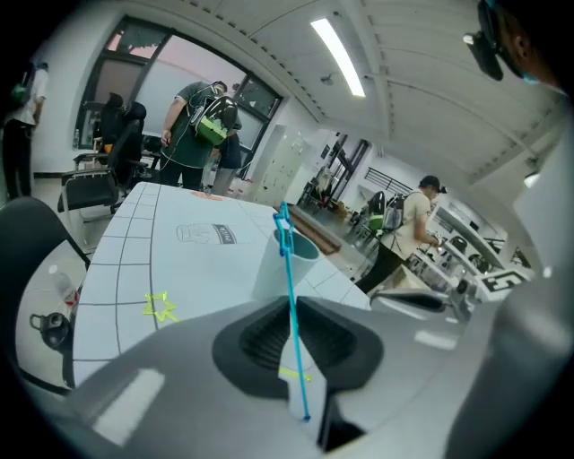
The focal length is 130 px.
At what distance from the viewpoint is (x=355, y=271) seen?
2499mm

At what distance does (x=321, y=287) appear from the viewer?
1.087 feet

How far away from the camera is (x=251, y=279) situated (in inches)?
10.01

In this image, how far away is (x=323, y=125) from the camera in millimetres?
3072

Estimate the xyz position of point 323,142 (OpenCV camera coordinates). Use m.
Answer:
(1.011, -2.665, 3.690)

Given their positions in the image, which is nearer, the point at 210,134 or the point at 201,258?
the point at 201,258

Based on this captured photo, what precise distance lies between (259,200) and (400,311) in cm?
302.4

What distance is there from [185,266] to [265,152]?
2.965 meters

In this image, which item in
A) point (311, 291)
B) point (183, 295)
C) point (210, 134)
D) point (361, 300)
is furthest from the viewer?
point (210, 134)

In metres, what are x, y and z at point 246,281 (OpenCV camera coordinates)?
(-0.084, 0.101, 0.242)

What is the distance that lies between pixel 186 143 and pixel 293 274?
1346 millimetres

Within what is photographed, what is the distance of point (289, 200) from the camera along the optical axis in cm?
354.8

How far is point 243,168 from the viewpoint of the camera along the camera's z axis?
115.75 inches

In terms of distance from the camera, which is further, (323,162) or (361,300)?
(323,162)

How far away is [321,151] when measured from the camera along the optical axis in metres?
3.867

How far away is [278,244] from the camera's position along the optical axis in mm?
168

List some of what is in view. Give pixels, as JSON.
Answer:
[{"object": "yellow star stick", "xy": [159, 307]}]

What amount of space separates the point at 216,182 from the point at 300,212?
212.8 centimetres
